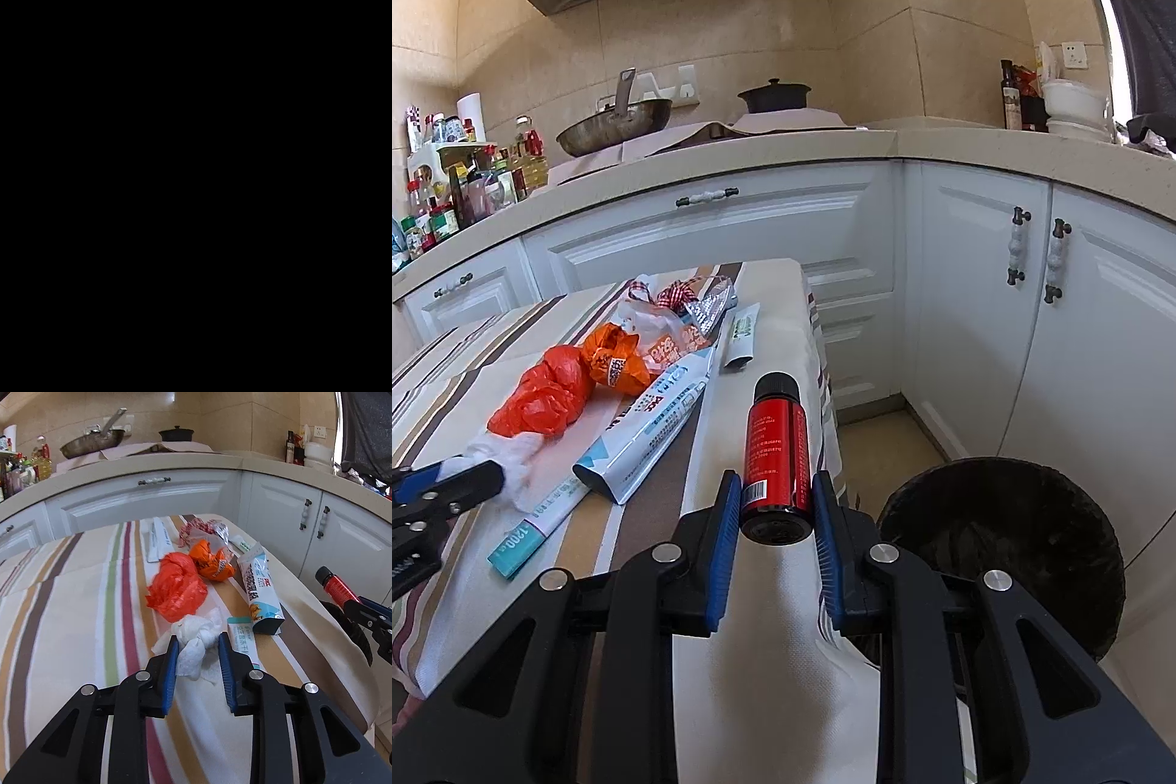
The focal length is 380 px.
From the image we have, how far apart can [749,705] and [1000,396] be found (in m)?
0.647

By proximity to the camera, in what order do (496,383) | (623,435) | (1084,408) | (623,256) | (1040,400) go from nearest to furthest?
1. (623,435)
2. (496,383)
3. (1084,408)
4. (1040,400)
5. (623,256)

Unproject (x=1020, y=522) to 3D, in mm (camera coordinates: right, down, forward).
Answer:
(283, 155, 366)

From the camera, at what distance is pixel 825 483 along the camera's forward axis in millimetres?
111

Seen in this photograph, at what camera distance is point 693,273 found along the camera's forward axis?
46.3 cm

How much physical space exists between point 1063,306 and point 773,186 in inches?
21.62

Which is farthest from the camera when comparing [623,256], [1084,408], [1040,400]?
[623,256]

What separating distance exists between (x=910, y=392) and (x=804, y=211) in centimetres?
54.5

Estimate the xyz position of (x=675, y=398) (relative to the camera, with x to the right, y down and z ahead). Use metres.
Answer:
(-0.059, 0.003, 0.197)

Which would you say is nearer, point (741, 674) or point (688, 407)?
point (741, 674)

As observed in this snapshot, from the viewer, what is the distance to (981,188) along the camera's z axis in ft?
1.563

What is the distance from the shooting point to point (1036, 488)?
0.347 metres

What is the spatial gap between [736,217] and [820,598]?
0.695 meters

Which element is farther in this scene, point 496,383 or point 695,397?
point 496,383

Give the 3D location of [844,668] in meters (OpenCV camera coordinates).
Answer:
(0.022, 0.100, 0.108)

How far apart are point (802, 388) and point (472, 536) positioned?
0.735 feet

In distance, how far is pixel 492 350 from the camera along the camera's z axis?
0.371m

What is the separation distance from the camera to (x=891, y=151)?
63.1cm

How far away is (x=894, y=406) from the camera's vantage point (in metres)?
1.064

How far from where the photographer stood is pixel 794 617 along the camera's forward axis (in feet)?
0.384

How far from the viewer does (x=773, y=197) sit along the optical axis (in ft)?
2.172

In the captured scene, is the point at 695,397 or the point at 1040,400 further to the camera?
the point at 1040,400

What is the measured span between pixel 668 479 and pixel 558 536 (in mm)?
65
